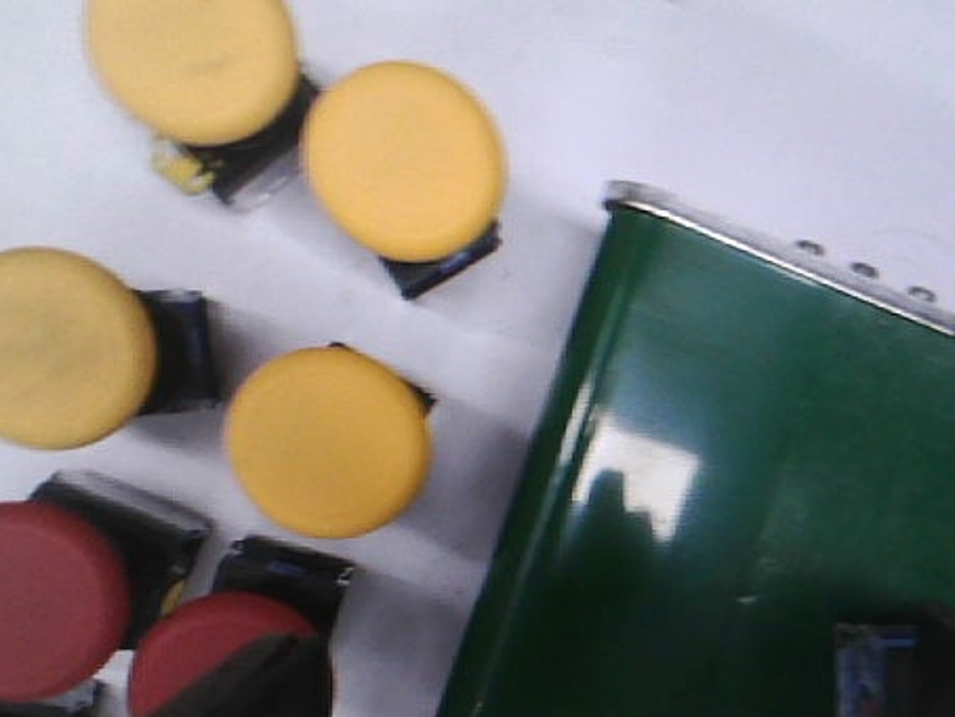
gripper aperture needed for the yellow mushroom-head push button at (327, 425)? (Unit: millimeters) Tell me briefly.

About 38 mm, judging by the image.

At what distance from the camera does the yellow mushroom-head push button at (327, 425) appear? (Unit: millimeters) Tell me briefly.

About 202 mm from the camera.

